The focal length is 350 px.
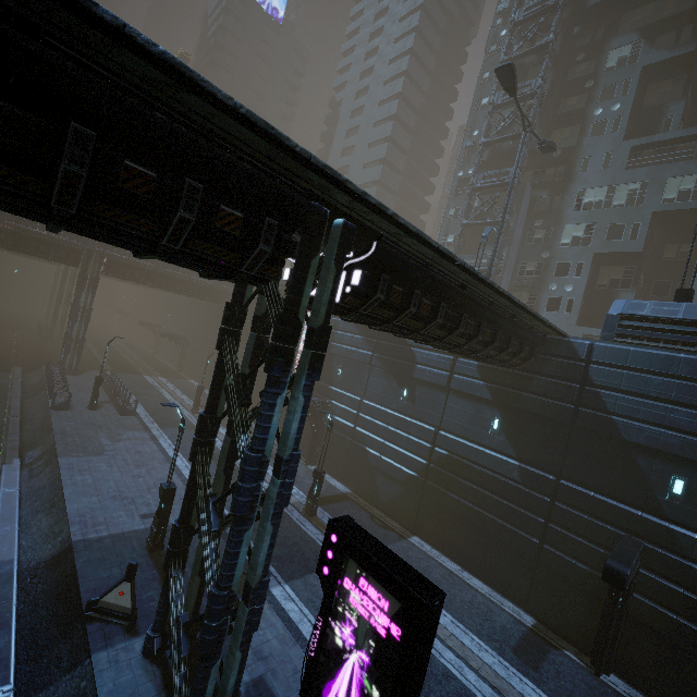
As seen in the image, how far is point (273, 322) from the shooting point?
748 cm

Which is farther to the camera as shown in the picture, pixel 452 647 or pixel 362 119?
pixel 362 119

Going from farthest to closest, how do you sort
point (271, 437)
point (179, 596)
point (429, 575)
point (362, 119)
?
point (362, 119), point (429, 575), point (179, 596), point (271, 437)

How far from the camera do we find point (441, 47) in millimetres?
50250

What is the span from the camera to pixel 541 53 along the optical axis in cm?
3192

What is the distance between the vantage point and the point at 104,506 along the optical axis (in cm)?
1505

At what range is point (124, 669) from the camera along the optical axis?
8.87 meters

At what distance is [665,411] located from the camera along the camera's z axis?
12789 mm

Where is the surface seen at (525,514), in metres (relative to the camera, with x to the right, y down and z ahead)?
(7.85, 7.37, 15.46)

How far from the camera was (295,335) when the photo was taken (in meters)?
7.40

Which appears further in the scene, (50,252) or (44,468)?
(50,252)

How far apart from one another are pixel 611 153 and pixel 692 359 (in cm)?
2407

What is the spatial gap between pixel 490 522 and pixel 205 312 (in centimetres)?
4040

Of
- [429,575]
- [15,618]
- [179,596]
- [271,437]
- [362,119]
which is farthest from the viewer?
[362,119]

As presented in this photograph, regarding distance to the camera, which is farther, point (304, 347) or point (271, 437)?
point (304, 347)

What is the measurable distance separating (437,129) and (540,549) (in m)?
57.0

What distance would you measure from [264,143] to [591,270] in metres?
31.6

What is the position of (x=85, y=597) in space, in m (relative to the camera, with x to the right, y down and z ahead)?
(-7.99, 7.56, 10.59)

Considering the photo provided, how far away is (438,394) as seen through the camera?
64.6 feet

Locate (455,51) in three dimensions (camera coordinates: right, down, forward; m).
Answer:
(16.31, -45.13, 53.00)

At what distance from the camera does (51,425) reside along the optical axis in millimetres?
21906

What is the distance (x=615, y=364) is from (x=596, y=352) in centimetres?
82

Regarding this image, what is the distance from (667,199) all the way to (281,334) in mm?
32025
